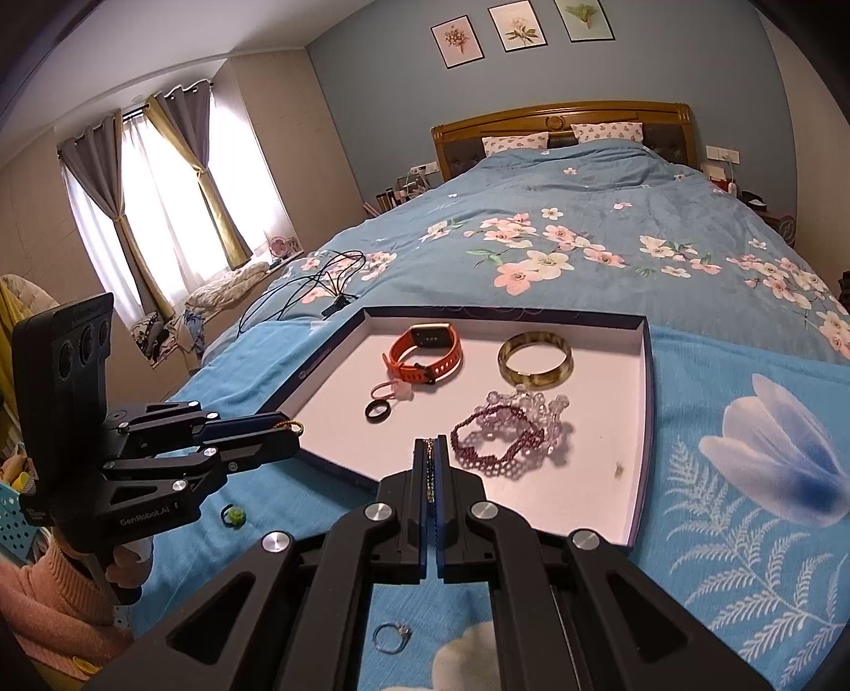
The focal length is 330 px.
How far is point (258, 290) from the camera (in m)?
2.089
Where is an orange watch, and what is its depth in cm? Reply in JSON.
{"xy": [429, 337], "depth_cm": 30.9}
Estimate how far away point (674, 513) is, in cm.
13.0
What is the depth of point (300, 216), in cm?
227.3
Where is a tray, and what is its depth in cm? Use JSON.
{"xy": [591, 483], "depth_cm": 16.6}
